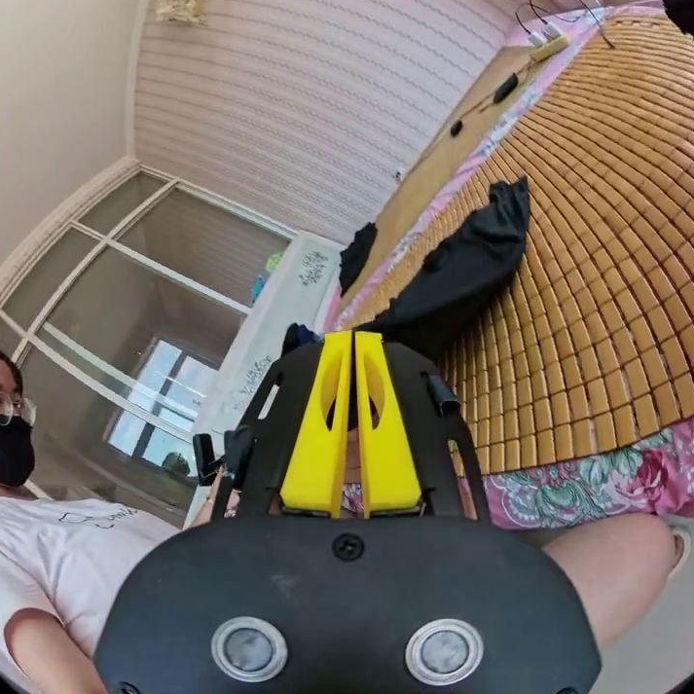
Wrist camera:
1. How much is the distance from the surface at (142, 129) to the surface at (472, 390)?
333 cm
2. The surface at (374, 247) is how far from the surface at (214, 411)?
149 cm
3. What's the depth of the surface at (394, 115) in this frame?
144 cm
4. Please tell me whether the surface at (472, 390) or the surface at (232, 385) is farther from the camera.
the surface at (232, 385)
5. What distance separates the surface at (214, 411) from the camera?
158 cm
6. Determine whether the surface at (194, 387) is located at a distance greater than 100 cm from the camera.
yes
